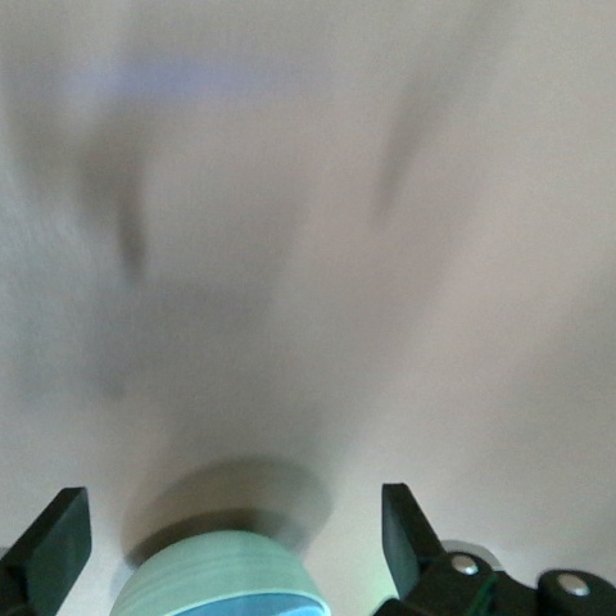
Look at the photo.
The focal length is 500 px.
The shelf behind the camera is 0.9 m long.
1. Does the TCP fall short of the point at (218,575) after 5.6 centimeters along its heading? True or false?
True.
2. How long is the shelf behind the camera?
0.9 m
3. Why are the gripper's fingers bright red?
They aren't red; they're black.
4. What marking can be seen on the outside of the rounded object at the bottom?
It has faint, fine lines running across it.
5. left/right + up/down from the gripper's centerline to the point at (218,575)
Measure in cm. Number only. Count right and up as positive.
-1.7, -9.4
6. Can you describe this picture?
A rounded pale green object with a blue area sits at the bottom edge between two black gripper fingers, in front of a plain, pale surface with soft shadows.
